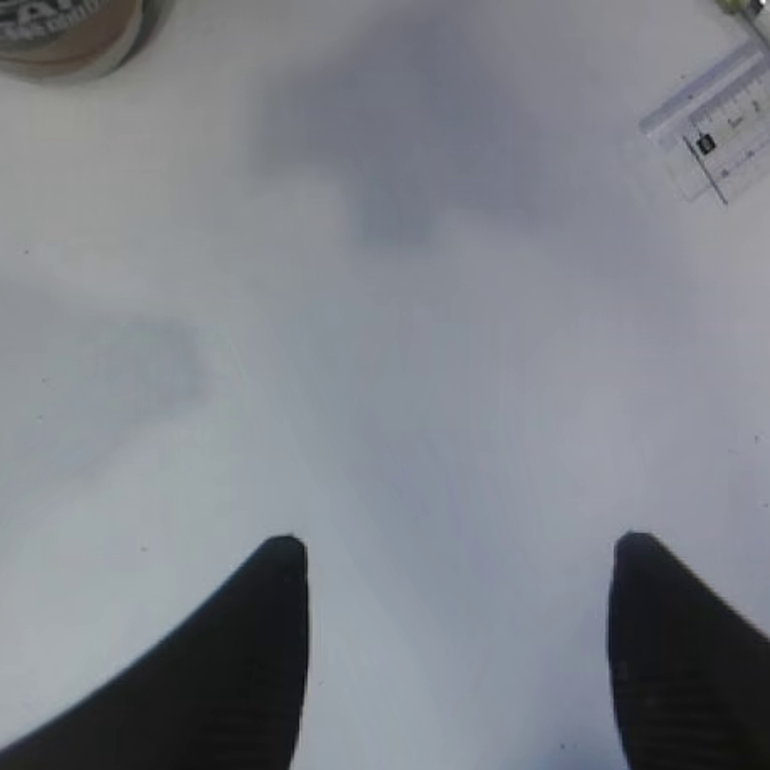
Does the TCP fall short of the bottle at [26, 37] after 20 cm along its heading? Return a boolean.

false

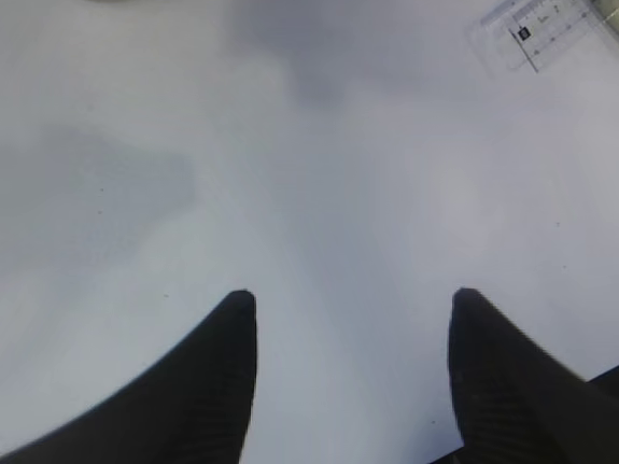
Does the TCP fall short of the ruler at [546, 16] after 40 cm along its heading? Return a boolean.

false

